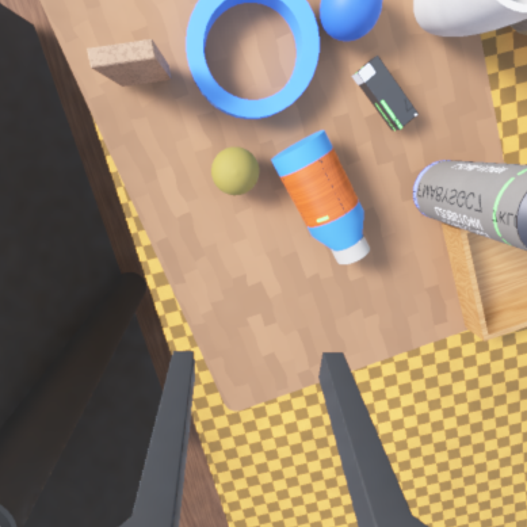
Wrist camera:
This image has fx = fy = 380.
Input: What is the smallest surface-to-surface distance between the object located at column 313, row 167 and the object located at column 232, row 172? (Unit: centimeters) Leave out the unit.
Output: 1.1
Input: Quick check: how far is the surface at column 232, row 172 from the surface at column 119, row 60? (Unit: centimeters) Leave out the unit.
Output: 10.9
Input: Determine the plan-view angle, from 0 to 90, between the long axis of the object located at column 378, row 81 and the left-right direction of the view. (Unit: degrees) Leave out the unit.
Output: 50
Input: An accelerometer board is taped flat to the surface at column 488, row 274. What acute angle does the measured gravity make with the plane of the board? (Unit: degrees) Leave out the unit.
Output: 90
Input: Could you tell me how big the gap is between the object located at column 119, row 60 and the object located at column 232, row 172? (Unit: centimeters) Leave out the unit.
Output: 7.0
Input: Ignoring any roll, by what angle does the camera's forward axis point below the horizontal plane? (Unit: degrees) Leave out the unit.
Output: 72
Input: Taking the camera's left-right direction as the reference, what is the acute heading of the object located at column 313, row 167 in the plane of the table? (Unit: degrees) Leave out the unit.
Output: 61
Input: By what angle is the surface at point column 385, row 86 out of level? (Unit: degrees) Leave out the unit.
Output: 0
